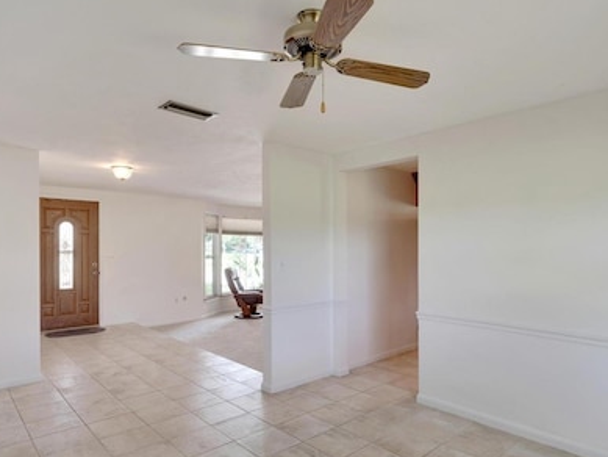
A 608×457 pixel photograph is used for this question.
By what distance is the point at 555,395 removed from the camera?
267cm

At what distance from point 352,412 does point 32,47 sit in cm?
318

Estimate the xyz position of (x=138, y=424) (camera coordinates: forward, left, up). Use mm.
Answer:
(3153, 1258, -1509)

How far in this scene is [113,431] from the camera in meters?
3.06

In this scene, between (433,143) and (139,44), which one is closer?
(139,44)

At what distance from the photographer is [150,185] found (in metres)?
6.53

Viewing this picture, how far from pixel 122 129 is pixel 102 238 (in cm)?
418

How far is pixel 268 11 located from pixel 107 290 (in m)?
6.52

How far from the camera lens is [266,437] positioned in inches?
114

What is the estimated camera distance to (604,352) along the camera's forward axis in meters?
2.46

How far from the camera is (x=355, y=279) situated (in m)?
4.57

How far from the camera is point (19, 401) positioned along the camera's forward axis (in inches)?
145

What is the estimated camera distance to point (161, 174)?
5586 millimetres

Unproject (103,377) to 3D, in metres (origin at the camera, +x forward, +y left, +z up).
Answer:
(4.31, 2.06, -1.56)

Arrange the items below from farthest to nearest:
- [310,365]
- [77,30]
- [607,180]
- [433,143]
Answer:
1. [310,365]
2. [433,143]
3. [607,180]
4. [77,30]

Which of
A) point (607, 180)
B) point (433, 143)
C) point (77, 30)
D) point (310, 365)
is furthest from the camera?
point (310, 365)

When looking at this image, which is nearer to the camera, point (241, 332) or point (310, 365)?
point (310, 365)

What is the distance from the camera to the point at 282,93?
264 cm

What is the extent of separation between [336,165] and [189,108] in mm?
1865

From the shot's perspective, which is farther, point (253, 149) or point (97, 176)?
point (97, 176)

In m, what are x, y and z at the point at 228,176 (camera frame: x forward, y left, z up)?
(5.62, 0.99, 0.70)

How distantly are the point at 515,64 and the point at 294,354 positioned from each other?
3.05 meters

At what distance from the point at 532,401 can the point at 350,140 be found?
2.58m
